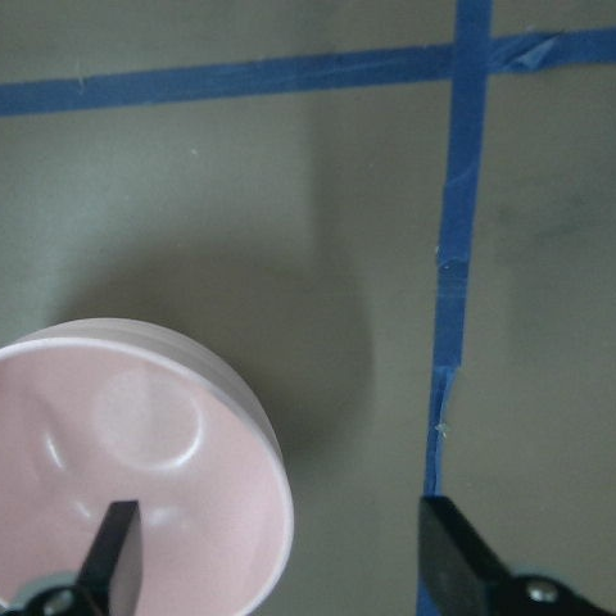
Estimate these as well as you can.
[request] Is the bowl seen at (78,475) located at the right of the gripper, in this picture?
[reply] No.
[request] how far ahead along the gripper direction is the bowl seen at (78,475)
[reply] Around 8.3 centimetres to go.
